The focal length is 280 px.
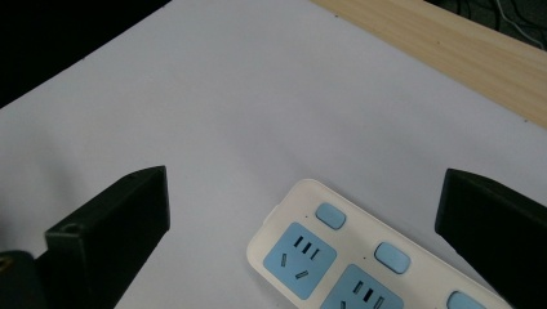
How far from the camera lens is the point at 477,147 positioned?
0.683ft

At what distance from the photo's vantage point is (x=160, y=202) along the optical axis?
82 millimetres

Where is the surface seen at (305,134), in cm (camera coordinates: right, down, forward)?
(2.8, -1.7, 24.4)

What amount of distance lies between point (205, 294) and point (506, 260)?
18.5 centimetres

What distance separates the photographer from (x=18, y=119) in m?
0.33

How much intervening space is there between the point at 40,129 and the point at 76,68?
90mm

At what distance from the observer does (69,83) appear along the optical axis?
1.131ft

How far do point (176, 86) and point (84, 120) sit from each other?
11.0cm

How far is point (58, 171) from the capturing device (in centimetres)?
28.2

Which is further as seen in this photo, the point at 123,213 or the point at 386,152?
the point at 386,152

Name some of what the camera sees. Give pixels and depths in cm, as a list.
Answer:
- smooth strip (360, 256): 16.5 cm

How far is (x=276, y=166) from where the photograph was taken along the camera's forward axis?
0.773 ft

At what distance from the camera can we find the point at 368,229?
171 millimetres

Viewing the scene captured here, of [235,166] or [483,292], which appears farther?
[235,166]

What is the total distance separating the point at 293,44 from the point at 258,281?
231 millimetres

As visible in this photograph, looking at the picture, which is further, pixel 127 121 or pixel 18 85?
pixel 18 85

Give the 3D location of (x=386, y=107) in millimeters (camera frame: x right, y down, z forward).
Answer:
(97, -40, 239)

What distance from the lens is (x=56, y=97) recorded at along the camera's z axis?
337 mm
